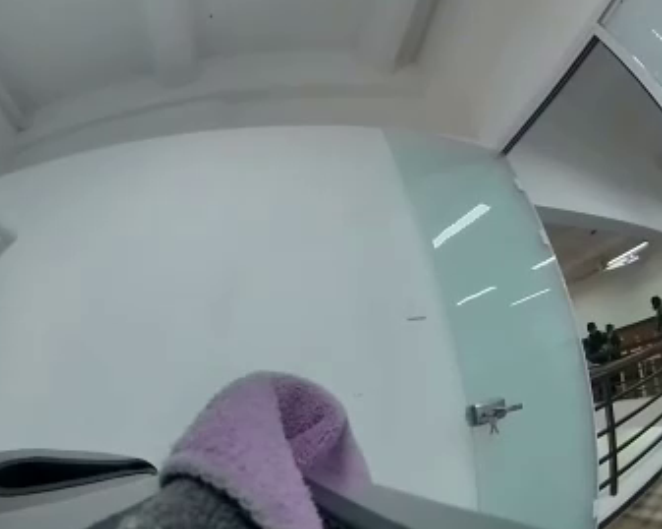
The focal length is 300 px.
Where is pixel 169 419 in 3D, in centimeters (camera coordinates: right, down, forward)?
(-53.2, 52.5, 80.8)

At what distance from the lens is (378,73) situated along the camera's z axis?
219.2 cm

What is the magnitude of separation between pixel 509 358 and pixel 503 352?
37 mm

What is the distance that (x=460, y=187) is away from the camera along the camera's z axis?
1607 millimetres

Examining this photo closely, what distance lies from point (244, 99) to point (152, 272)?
1333 mm

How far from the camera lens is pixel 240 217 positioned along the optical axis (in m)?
1.230

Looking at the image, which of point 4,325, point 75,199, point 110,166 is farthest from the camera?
point 110,166

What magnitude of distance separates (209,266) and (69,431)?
0.848 metres

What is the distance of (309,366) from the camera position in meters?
1.030

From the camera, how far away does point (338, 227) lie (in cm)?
132.4

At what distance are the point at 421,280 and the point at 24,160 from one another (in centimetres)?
240.5

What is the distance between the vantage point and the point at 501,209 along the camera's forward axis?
1.596m

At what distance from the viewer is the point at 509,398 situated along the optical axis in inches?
43.87

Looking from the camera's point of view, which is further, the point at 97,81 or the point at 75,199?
the point at 97,81

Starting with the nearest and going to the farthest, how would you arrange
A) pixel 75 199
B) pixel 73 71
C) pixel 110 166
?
1. pixel 75 199
2. pixel 110 166
3. pixel 73 71

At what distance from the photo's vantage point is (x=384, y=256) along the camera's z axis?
1313mm

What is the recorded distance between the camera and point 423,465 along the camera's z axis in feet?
3.122

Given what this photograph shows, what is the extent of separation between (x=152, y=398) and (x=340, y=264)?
2.944 feet

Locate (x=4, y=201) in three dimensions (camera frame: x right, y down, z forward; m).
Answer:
(-1.693, -0.463, 1.009)

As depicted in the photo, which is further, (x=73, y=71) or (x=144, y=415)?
(x=73, y=71)

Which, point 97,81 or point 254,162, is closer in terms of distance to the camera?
point 254,162

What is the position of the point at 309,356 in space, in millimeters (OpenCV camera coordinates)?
(-70, 333, 1046)

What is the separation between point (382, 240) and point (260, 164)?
2.161ft
